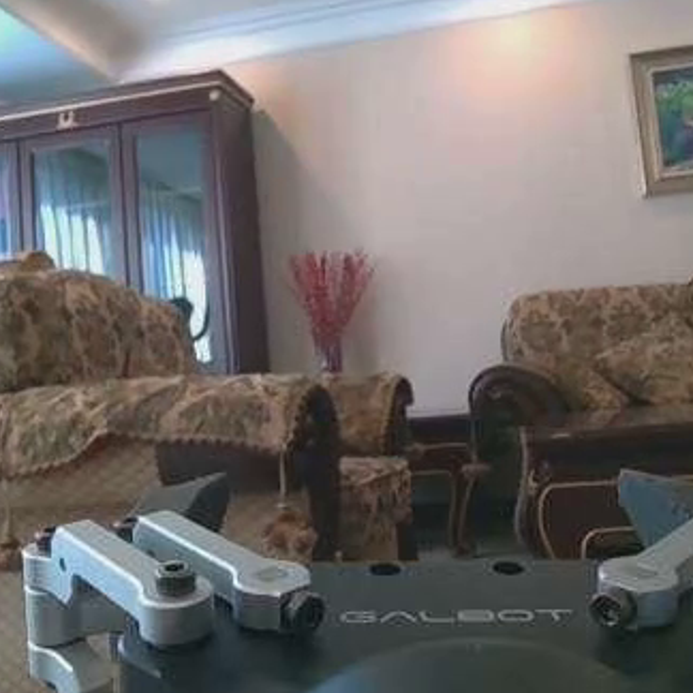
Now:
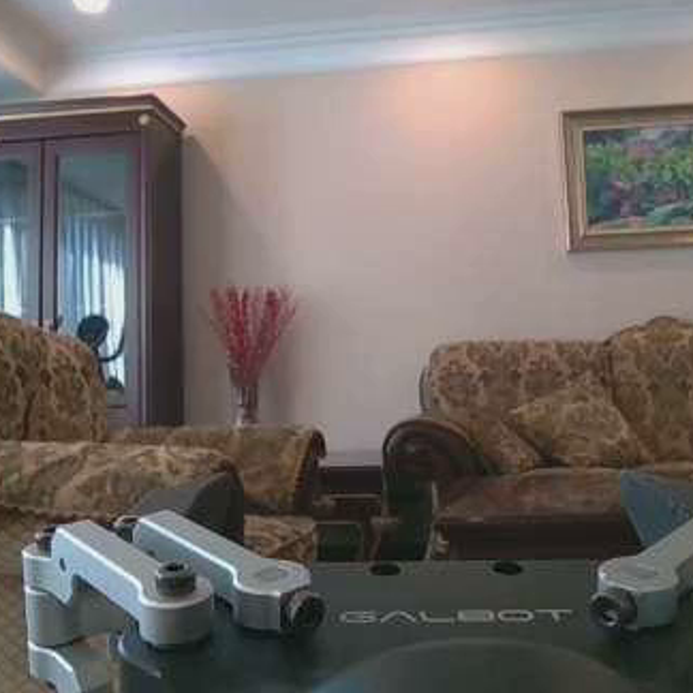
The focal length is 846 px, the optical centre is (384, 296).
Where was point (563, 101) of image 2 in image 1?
[630, 44]
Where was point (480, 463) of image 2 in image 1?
[567, 406]
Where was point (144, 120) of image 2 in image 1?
[214, 96]
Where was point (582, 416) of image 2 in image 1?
[669, 356]
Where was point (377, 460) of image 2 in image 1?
[463, 409]
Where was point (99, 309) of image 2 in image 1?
[181, 285]
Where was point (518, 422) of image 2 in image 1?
[604, 366]
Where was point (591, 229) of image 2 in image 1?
[667, 172]
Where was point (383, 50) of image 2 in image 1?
[444, 9]
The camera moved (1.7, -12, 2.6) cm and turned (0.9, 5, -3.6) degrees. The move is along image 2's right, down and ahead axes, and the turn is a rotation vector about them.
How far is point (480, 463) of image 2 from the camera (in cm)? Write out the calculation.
Match in image 1: (567, 406)
Lens distortion: small
Corrected for the turn = (567, 406) rotated by (-0.9, -5, 3.6) degrees = (484, 427)
Disparity in y = 427 − 463 = -36 px
Pixels from centre = 427 − 296 = 131 px
Depth = (focal length × move down − pixels from centre × move ahead) ÷ disparity = (846 × (-12) − 131 × 2.6) ÷ (-36) = (-10152 − 340.6) ÷ (-36) = -10492.6 ÷ (-36) = 291.5 cm
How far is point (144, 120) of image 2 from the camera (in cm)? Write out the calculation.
Match in image 1: (214, 96)
Lens distortion: small
Corrected for the turn = (214, 96) rotated by (-0.9, -5, 3.6) degrees = (149, 93)
Disparity in y = 93 − 120 = -27 px
Pixels from centre = 93 − 296 = -203 px
Depth = (focal length × move down − pixels from centre × move ahead) ÷ disparity = (846 × (-12) − (-203) × 2.6) ÷ (-27) = (-10152 − (-527.8)) ÷ (-27) = -9624.2 ÷ (-27) = 356.5 cm
